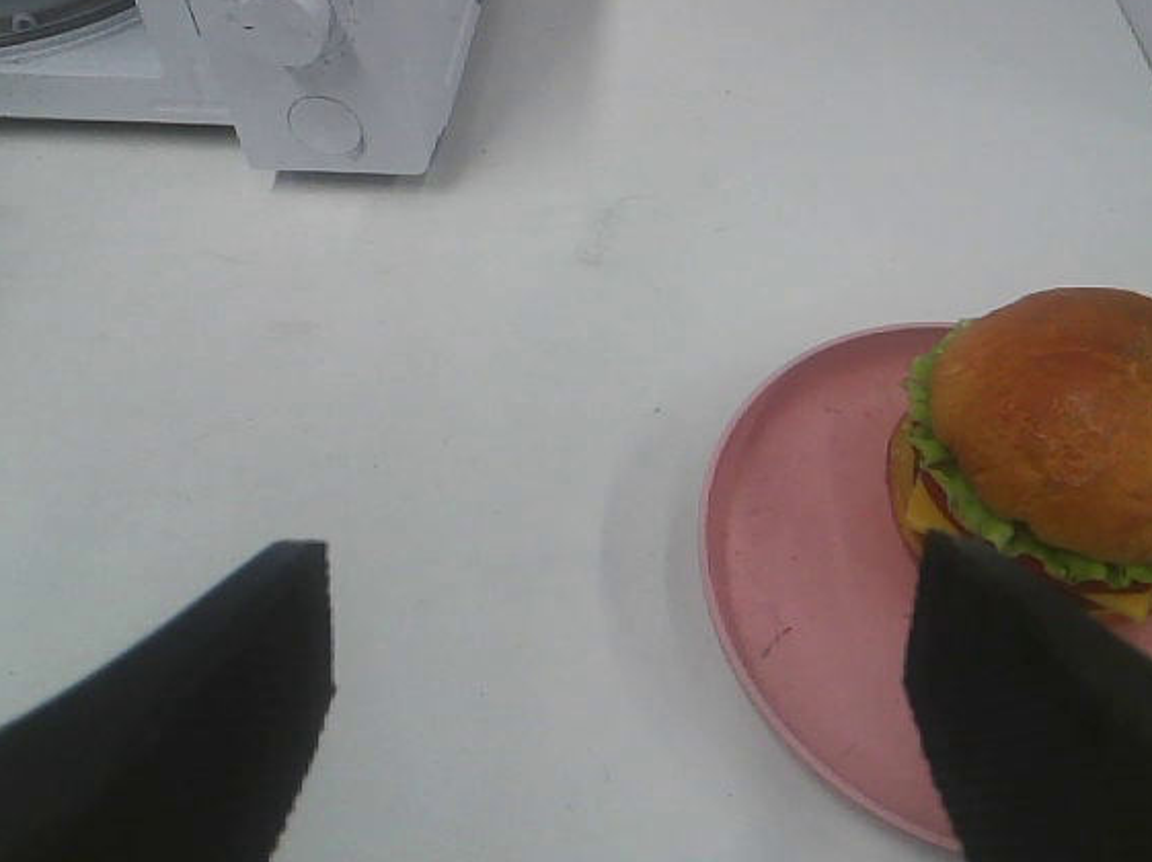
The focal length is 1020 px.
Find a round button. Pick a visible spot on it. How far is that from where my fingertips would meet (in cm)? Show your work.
Where the fingertips would meet: at (622, 612), depth: about 12.0 cm
Round button: at (325, 124), depth: about 50.0 cm
Forward = object depth - fingertip depth = 50.0 - 12.0 = 38.0 cm
Right of the fingertips: about -14.4 cm
Down from the fingertips: about -14.0 cm
Straight-line distance = sqrt(forward^2 + right^2 + down^2) = sqrt(38.0^2 + (-14.4)^2 + (-14.0)^2) = 43.0 cm
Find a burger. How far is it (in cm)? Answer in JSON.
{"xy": [1083, 432], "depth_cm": 32.1}
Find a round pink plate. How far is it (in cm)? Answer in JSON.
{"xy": [810, 571], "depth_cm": 38.8}
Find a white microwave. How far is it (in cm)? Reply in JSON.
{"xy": [302, 21], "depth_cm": 44.0}
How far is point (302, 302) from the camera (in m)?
0.49
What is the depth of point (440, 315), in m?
0.48
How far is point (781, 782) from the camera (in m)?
0.34
